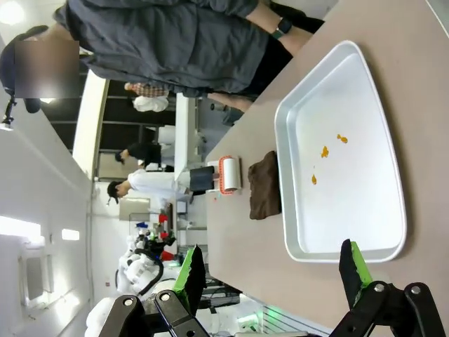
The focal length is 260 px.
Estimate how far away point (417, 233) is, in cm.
25.6
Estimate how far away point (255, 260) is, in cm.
71.8
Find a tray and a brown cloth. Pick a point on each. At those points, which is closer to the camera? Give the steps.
Tray: at (354, 203), depth ≈ 37.7 cm
Brown cloth: at (262, 172), depth ≈ 67.5 cm
Comparison: 37.7 < 67.5
Answer: tray
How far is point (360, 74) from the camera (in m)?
0.359
